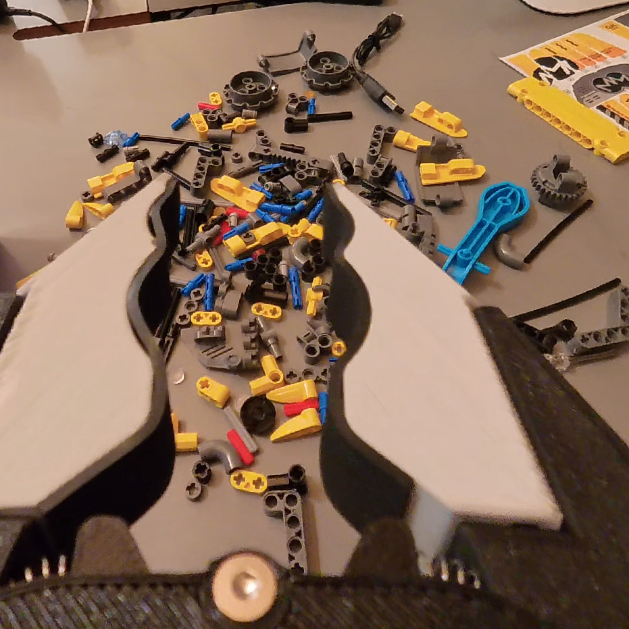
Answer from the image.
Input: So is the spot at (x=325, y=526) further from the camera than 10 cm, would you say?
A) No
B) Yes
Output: B
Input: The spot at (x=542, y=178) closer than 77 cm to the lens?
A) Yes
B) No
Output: A
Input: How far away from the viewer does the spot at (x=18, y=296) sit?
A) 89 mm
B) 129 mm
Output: A
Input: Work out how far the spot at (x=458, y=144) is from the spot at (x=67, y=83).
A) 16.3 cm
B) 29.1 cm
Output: B
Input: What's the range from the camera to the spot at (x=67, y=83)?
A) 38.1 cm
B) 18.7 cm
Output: A
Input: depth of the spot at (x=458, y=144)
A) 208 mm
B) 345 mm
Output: B
